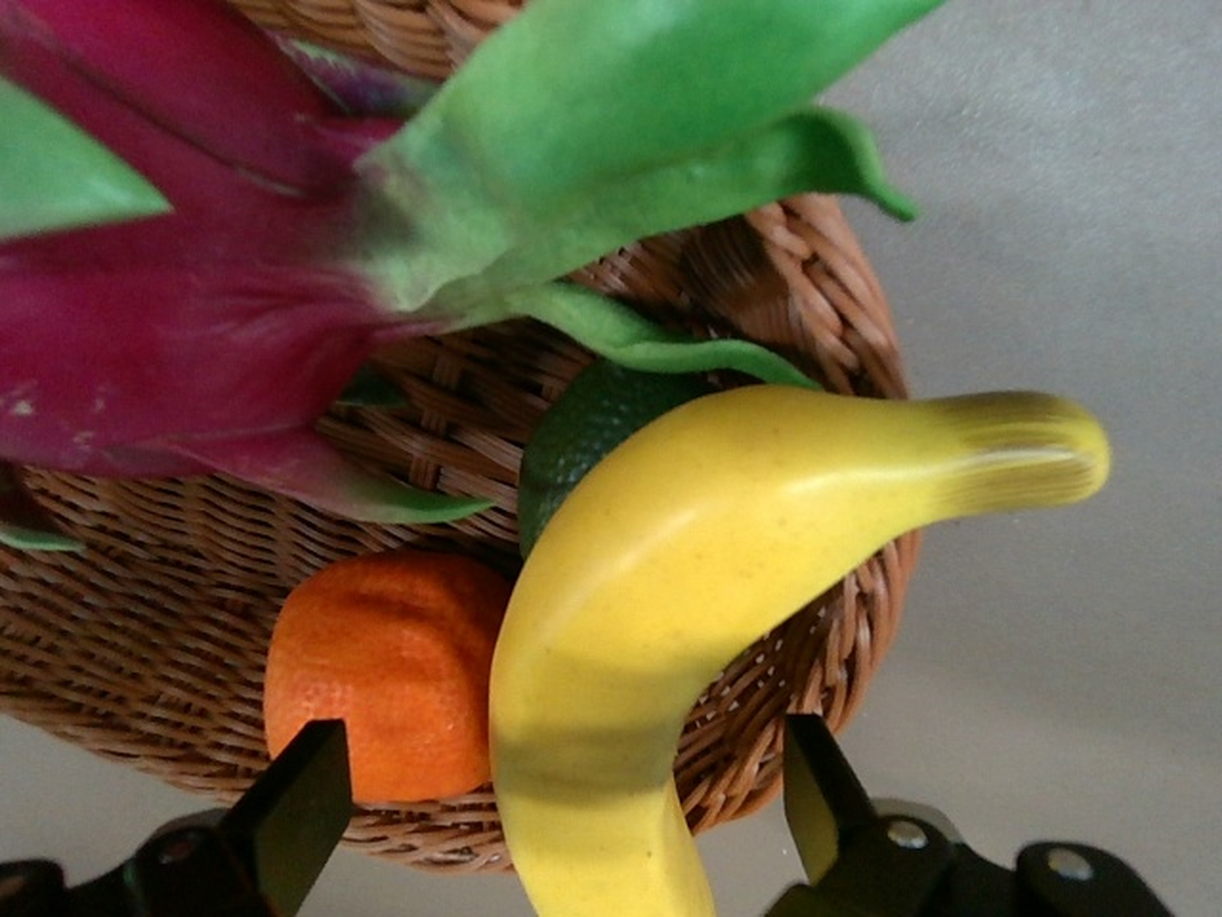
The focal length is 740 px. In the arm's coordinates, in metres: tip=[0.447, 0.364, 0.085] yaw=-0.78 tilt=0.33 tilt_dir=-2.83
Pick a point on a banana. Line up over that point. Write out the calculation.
Banana: at (753, 495)
Going straight down, the gripper lands at: (566, 730)
Gap right in the image: about 0.036 m
Gap up in the image: about 0.073 m
Image right, in the arm's axes = (cos(yaw), sin(yaw)) = (cos(-0.78), sin(-0.78)) = (0.711, -0.703)
Image up, in the arm's axes = (-sin(yaw), cos(yaw)) = (0.703, 0.711)
Move = gap right * image right + gap up * image up = 0.036 * (0.711, -0.703) + 0.073 * (0.703, 0.711) = (0.077, 0.027) m
New position = tip + move = (0.447, 0.364) + (0.077, 0.027) = (0.524, 0.391) m
Distance to move = sqrt(0.077^2 + 0.027^2) = 0.082 m
Lined up before moving (within 0.02 m)? 0.082 >= 0.02, so no
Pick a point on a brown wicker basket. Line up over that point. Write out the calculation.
Brown wicker basket: at (134, 640)
Going straight down, the gripper lands at: (566, 730)
Gap right in the image: about -0.155 m
Gap up in the image: about -0.027 m, after correcting for the viewing angle (in raw pixels, the point is above the landing spot)
Image right, in the arm's axes = (cos(yaw), sin(yaw)) = (cos(-0.78), sin(-0.78)) = (0.711, -0.703)
Image up, in the arm's axes = (-sin(yaw), cos(yaw)) = (0.703, 0.711)
Move = gap right * image right + gap up * image up = -0.155 * (0.711, -0.703) + (-0.027) * (0.703, 0.711) = (-0.129, 0.090) m
New position = tip + move = (0.447, 0.364) + (-0.129, 0.090) = (0.318, 0.454) m
Distance to move = sqrt((-0.129)^2 + 0.090^2) = 0.157 m
Lined up before moving (within 0.02 m)? 0.157 >= 0.02, so no
